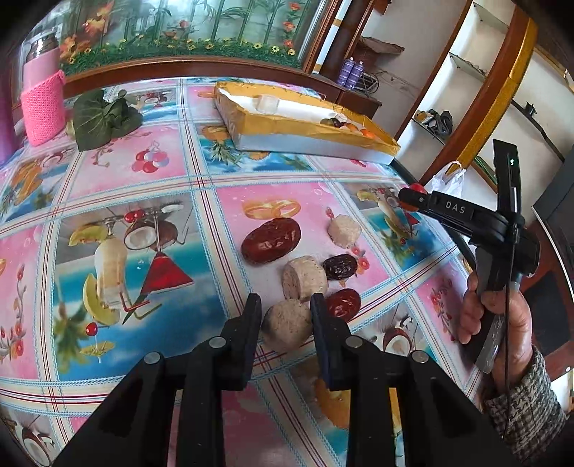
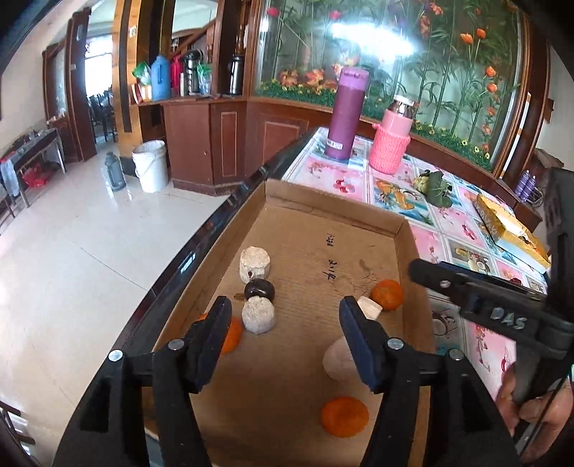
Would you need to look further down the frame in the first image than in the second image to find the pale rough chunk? no
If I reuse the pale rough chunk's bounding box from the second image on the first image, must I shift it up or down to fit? up
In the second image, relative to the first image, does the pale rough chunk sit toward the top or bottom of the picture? bottom
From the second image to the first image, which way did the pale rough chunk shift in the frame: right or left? right
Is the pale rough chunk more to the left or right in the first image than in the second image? right
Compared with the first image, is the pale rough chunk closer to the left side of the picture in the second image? yes
